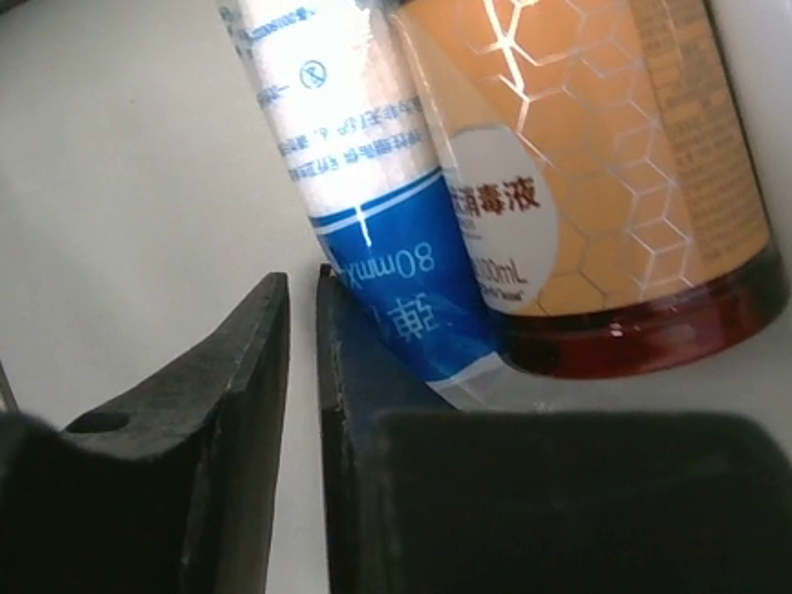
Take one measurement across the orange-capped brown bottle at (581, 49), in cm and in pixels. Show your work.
Real size ≈ 3.9 cm
Endpoints: (423, 94), (706, 14)
Size in the image = √((706 - 423)² + (94 - 14)²) = 294 px
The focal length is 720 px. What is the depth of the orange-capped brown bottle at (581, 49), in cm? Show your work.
Distance from the camera = focal length · real size / size in the image = 720 · 3.9 / 294 = 9.6 cm
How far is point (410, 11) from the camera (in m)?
0.10
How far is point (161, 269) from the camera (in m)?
0.17
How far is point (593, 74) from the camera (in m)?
0.09
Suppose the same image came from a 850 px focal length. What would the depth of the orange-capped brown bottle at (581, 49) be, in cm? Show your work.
Distance from the camera = focal length · real size / size in the image = 850 · 3.9 / 294 = 11.3 cm
